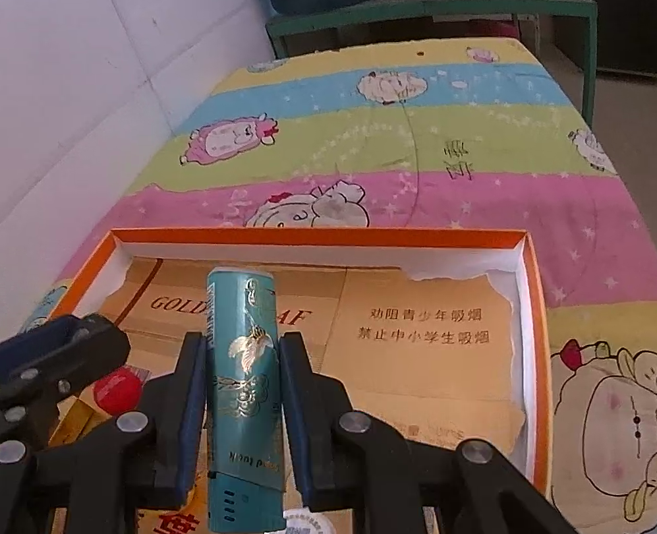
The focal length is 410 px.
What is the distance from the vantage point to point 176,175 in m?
0.397

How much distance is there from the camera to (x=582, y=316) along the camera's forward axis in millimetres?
205

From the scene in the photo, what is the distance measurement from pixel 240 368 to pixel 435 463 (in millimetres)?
61

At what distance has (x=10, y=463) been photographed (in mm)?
53

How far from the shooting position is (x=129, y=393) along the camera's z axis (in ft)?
0.666

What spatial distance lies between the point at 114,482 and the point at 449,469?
6.5cm

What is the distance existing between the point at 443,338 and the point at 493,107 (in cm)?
28.7

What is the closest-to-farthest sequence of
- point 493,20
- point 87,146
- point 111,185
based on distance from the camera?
point 87,146
point 111,185
point 493,20

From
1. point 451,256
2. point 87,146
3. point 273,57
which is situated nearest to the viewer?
point 451,256

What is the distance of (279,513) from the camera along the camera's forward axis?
4.01 inches

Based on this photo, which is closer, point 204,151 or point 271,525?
point 271,525

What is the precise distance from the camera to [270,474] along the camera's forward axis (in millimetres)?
103

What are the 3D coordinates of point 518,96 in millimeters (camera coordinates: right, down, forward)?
(221, -181, 389)

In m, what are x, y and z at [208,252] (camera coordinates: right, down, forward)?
(-0.086, -0.010, 0.281)

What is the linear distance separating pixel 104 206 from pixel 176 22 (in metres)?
0.325

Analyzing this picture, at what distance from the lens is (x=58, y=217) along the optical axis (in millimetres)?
327

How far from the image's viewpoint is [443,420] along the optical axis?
0.181 metres

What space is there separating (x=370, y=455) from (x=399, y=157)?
305 millimetres

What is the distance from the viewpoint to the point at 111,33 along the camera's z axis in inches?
14.65

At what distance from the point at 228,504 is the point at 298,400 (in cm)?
3.9

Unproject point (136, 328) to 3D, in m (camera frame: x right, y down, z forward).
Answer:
(-0.129, 0.044, 0.250)

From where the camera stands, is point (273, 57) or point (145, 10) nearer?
point (145, 10)

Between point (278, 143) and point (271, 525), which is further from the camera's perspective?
point (278, 143)
